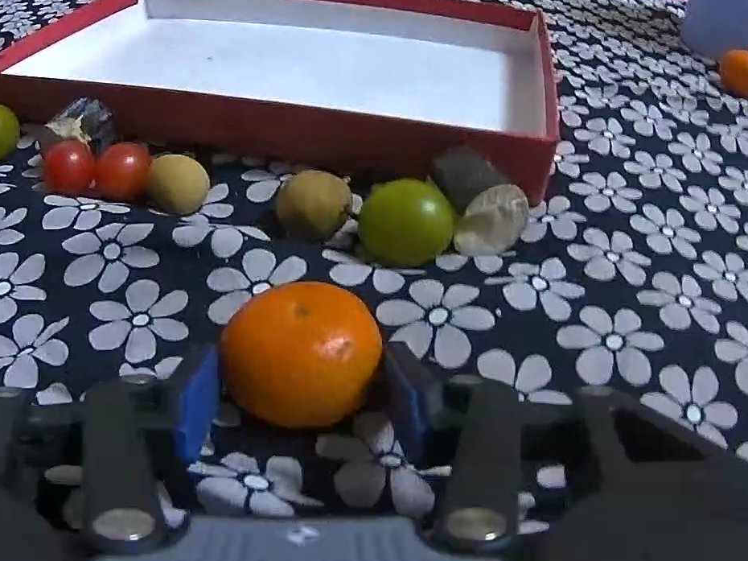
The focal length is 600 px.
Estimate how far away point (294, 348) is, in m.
0.126
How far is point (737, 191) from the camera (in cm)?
26.0
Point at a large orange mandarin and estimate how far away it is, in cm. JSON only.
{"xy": [302, 353], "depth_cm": 12.5}
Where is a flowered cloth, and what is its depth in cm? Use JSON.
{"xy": [680, 341], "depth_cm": 17.5}
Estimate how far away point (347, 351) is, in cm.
12.7
